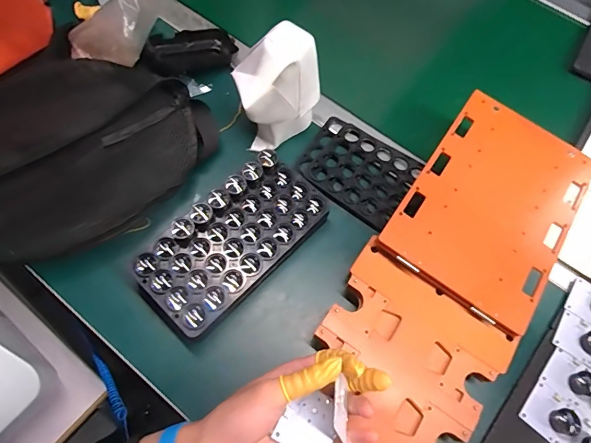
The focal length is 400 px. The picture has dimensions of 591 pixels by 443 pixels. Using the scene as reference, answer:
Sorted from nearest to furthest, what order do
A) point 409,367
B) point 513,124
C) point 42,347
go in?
point 409,367 < point 513,124 < point 42,347

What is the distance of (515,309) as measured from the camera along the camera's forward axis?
14.72 inches

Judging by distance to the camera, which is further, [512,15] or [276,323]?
[512,15]

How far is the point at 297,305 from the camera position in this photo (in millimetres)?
417

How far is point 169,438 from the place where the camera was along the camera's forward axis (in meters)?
0.305

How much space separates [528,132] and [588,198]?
121mm

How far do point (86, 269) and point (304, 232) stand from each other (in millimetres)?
225

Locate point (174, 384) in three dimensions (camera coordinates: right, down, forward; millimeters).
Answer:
(-114, 153, 373)

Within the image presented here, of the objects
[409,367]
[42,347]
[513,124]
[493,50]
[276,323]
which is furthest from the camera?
[493,50]

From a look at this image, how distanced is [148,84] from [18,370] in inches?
14.44

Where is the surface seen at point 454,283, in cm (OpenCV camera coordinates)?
(15.3, 6.0, 38.1)

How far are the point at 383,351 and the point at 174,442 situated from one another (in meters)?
0.193

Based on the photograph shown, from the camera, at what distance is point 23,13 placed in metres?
0.432

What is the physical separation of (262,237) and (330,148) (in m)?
0.159

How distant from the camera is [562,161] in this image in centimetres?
44.0

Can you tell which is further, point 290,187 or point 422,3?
point 422,3

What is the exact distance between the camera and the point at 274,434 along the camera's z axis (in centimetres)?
30.2

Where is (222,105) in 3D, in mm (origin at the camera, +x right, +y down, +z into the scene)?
(-94, -149, 510)

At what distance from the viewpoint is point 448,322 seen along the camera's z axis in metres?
0.381

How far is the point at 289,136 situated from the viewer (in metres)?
0.487

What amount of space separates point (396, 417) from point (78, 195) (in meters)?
0.386

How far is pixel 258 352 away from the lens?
39.5 cm

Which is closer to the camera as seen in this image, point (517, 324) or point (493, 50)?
point (517, 324)
